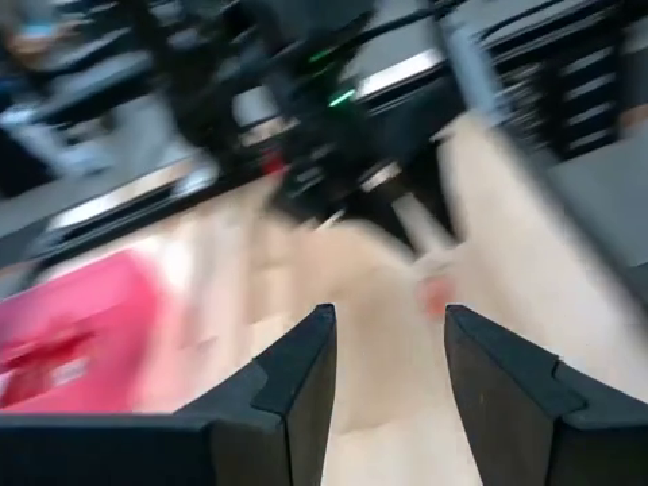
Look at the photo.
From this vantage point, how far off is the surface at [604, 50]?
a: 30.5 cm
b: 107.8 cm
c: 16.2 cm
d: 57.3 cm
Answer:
d
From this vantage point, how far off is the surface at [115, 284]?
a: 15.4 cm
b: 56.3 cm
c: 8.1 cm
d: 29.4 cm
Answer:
b
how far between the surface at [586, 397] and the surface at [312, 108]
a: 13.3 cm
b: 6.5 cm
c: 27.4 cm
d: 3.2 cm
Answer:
c
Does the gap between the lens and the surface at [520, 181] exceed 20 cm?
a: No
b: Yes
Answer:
b
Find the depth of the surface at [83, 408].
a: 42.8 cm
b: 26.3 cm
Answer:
a
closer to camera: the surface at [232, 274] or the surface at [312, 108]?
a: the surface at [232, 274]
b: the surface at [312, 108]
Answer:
b
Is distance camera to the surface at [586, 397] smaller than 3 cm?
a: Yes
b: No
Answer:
b
